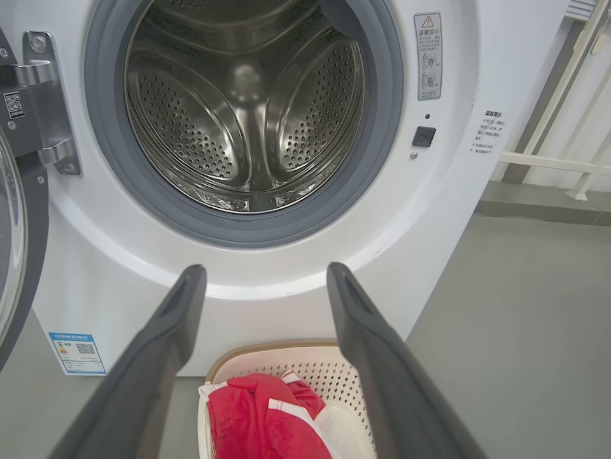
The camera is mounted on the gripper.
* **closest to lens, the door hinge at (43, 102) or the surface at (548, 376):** the door hinge at (43, 102)
